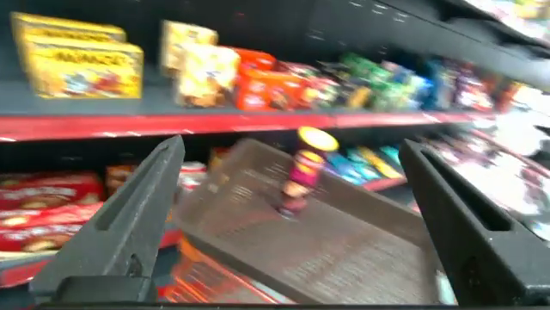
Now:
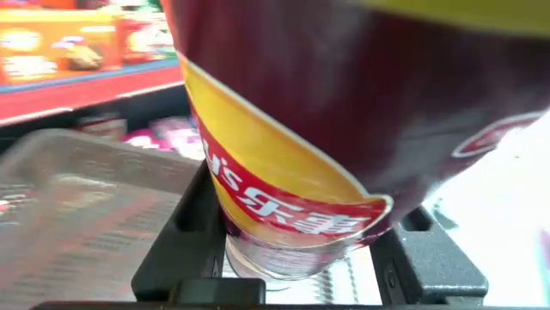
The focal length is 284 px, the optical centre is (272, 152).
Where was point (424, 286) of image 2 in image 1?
moved
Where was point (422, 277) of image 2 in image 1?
moved
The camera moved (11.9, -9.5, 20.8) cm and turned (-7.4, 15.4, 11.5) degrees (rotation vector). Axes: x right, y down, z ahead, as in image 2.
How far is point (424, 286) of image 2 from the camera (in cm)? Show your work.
Match in image 1: it moved, so can't triangulate
Depth ≈ 7.0 cm
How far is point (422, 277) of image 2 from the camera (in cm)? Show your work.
Match in image 1: it moved, so can't triangulate
Depth ≈ 7.2 cm
